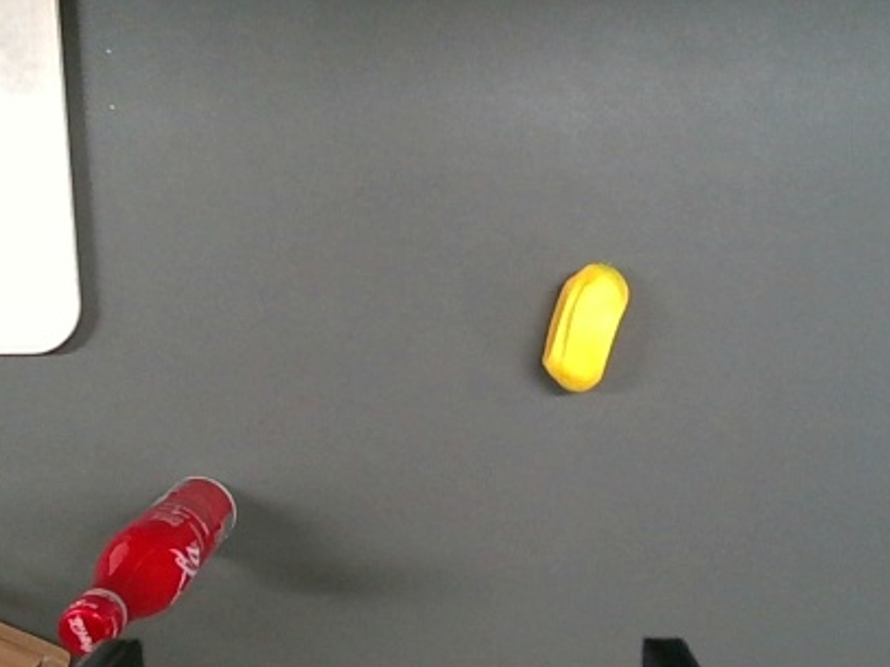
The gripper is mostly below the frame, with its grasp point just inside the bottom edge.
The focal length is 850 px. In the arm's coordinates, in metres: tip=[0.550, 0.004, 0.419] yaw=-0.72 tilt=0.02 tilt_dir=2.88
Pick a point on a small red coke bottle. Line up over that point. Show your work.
Small red coke bottle: at (151, 560)
Going straight down, the gripper lands at: (434, 359)
Error right in the image ≈ -0.162 m
Error up in the image ≈ -0.098 m
Image right, in the arm's axes = (cos(yaw), sin(yaw)) = (cos(-0.72), sin(-0.72)) = (0.752, -0.659)
Image up, in the arm's axes = (-sin(yaw), cos(yaw)) = (0.659, 0.752)
Move = error right * image right + error up * image up = -0.162 * (0.752, -0.659) + (-0.098) * (0.659, 0.752) = (-0.186, 0.033) m
Target = tip + move = (0.550, 0.004) + (-0.186, 0.033) = (0.364, 0.037) m
Distance to move = sqrt((-0.186)^2 + 0.033^2) = 0.189 m
Already lined up (within 0.02 m)? 0.189 >= 0.02, so no
